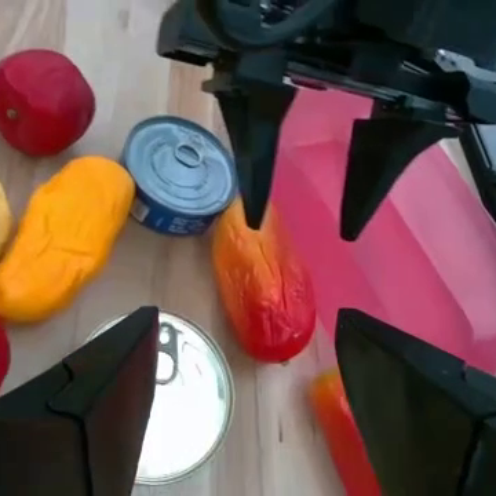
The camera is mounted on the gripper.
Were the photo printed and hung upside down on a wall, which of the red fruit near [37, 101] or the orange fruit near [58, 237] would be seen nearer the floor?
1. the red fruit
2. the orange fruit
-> 1
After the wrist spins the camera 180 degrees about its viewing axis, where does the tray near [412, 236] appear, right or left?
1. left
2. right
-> 1
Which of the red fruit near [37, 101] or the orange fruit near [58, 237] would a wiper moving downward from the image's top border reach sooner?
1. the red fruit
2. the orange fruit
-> 1
